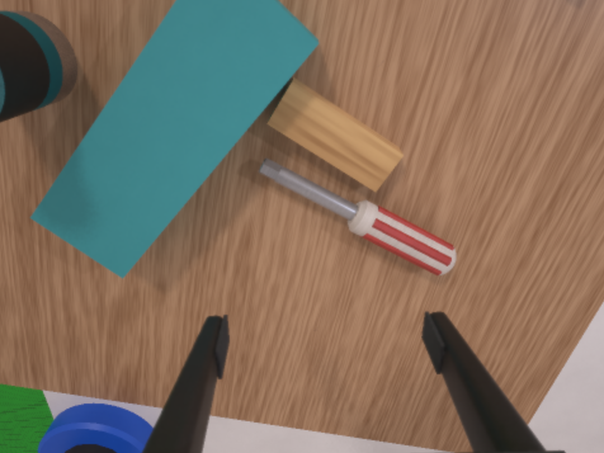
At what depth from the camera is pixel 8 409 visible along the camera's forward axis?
164.1 cm

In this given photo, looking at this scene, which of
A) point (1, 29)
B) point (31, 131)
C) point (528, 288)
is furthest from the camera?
point (528, 288)

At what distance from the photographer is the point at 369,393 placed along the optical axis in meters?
0.328

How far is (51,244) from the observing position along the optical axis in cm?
27.7

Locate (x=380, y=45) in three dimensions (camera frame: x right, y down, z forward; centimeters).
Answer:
(3.9, -9.2, 22.2)

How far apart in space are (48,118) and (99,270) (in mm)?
98

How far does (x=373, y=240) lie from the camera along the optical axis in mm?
248

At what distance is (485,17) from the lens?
0.705ft

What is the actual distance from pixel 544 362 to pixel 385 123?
0.212 m

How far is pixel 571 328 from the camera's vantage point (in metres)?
0.297

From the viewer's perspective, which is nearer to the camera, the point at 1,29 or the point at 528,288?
the point at 1,29

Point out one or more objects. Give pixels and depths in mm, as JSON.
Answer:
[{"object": "screwdriver", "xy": [372, 222], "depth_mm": 243}, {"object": "block", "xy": [334, 135], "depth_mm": 227}]

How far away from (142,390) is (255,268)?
141mm

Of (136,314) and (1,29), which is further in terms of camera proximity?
(136,314)

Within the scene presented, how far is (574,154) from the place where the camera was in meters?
0.244

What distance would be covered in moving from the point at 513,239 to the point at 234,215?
0.171 metres

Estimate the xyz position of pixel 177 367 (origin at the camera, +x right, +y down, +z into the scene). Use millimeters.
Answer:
(-91, 102, 320)

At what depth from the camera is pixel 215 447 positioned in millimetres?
358
